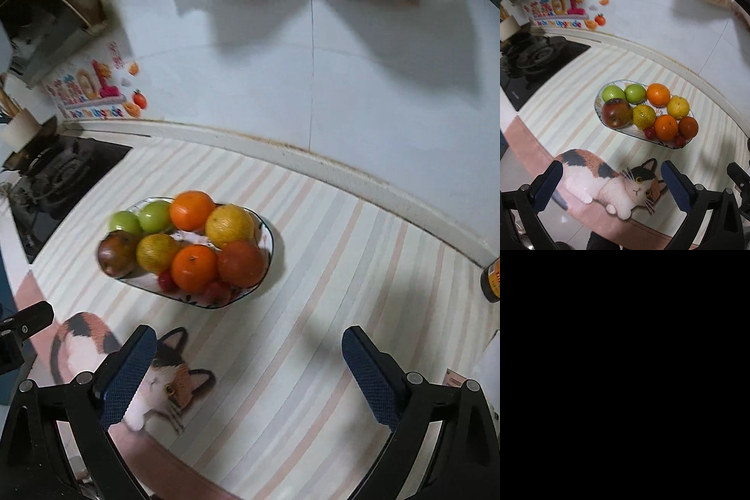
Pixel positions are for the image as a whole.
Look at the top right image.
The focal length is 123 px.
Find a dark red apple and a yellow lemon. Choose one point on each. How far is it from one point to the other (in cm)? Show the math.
Dark red apple: at (617, 113), depth ≈ 24.1 cm
Yellow lemon: at (678, 108), depth ≈ 25.8 cm
Offset in the image plane ≈ 14.9 cm
Depth offset = 25.8 - 24.1 = 1.7 cm
Straight-line distance = sqrt(offset in the image plane^2 + depth offset^2) = sqrt(14.9^2 + 1.7^2) = 15.0 cm
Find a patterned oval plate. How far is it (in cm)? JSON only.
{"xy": [599, 104], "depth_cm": 30.5}
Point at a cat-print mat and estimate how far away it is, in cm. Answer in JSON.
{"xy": [610, 178], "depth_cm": 25.9}
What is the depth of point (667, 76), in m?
0.379
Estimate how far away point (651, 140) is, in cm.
26.9
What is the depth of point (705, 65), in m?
0.280
